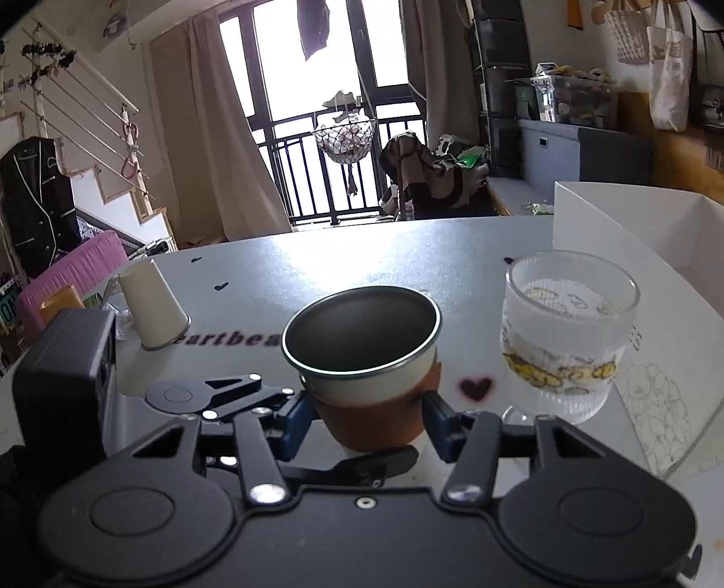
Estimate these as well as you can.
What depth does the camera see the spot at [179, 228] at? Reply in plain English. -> Around 2.59 m.
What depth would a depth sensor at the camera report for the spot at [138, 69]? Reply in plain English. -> The depth is 1.72 m.
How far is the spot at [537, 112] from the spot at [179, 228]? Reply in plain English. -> The distance is about 2.83 m.
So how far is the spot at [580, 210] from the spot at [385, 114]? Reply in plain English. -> About 2.30 m.
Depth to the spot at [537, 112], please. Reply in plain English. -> Approximately 1.17 m.
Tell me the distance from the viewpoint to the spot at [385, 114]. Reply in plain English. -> That's 2.13 m.
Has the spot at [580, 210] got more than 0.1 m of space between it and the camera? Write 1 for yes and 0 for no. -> 1
